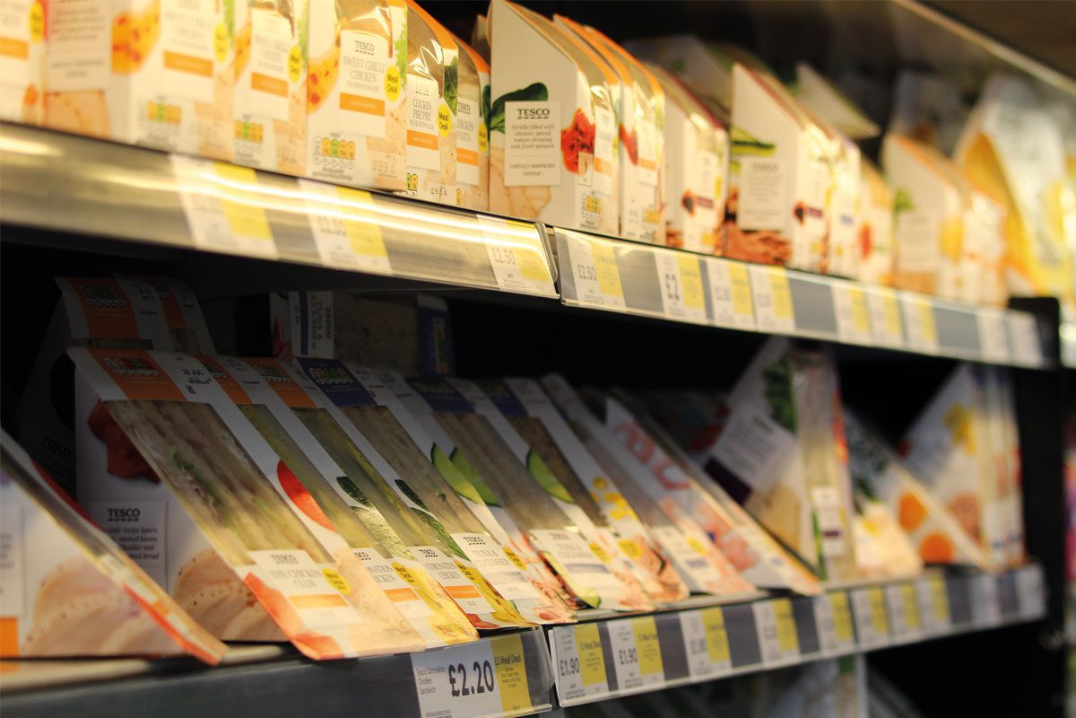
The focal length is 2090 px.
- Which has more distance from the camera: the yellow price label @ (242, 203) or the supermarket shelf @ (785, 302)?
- the supermarket shelf
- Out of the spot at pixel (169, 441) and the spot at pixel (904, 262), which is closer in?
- the spot at pixel (169, 441)
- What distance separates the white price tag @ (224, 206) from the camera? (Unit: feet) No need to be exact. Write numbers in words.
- three feet
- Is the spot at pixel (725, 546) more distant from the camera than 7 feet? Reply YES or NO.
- NO
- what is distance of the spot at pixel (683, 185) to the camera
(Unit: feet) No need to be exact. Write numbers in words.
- five feet
